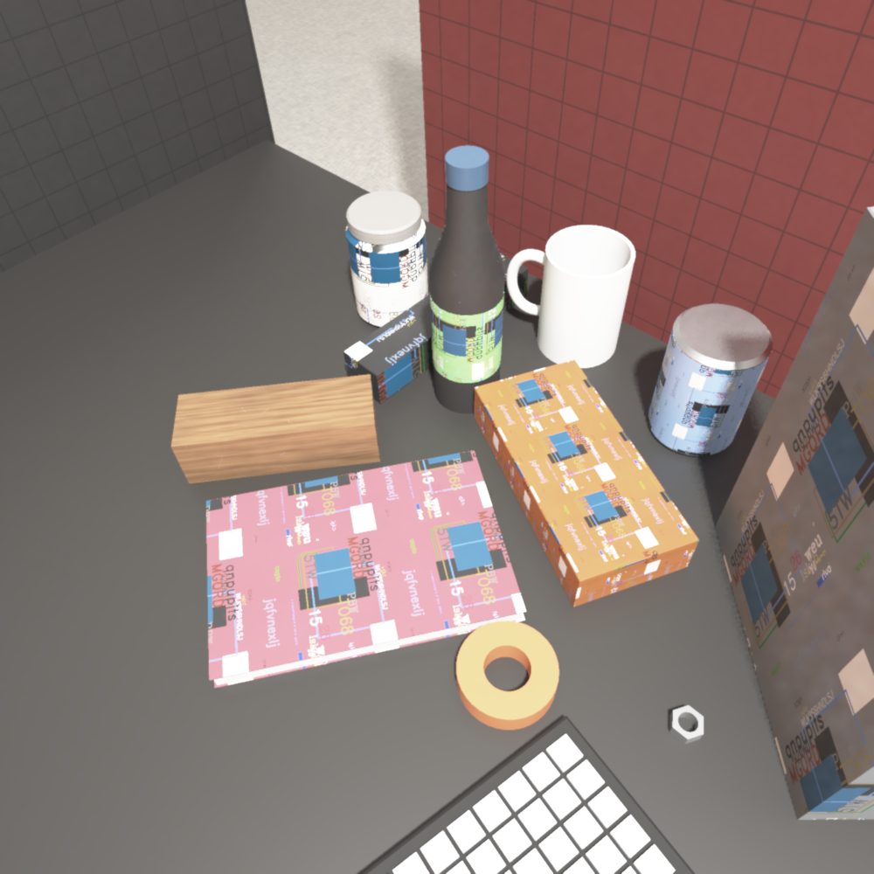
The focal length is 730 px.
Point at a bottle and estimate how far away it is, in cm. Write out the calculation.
Pixel: (466, 286)
Edge pixels: (429, 279), (503, 279)
Apparent size = 503 − 429 = 74 px
Physical size ≈ 5.7 cm
Distance from the camera = focal length × physical size / apparent size = 730 × 5.7 / 74 = 56.2 cm
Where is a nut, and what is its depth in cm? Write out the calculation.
Pixel: (690, 716)
Edge pixels: (686, 706), (686, 743)
Apparent size = 743 − 706 = 37 px
Physical size ≈ 2.2 cm
Distance from the camera = focal length × physical size / apparent size = 730 × 2.2 / 37 = 43.4 cm
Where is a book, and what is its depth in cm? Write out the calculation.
Pixel: (353, 567)
Edge pixels: (208, 595), (500, 531)
Apparent size = √((500 − 208)² + (595 − 531)²) = 299 px
Physical size ≈ 22.1 cm
Distance from the camera = focal length × physical size / apparent size = 730 × 22.1 / 299 = 54.0 cm
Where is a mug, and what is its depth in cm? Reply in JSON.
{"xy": [579, 300], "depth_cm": 63.3}
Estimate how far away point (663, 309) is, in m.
1.112
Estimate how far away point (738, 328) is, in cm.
56.2
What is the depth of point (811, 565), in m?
0.419
